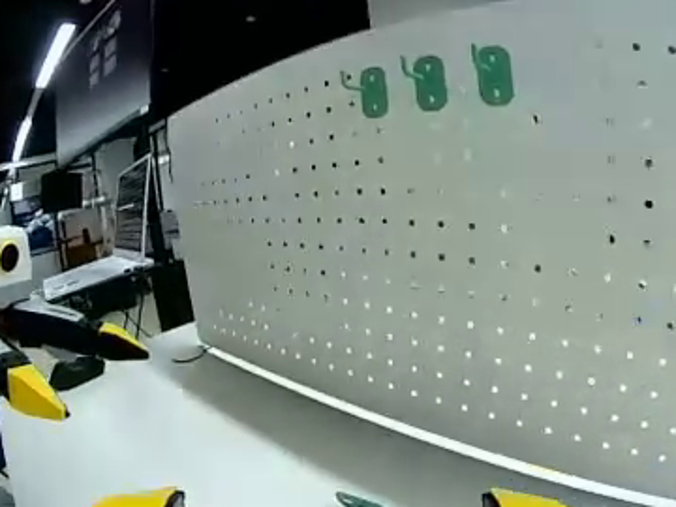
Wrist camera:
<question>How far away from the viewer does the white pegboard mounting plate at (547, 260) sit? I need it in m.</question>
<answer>Roughly 0.250 m.</answer>
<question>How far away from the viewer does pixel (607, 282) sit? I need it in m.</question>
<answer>Roughly 0.222 m.</answer>
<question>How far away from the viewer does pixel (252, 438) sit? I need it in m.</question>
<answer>Roughly 0.367 m.</answer>
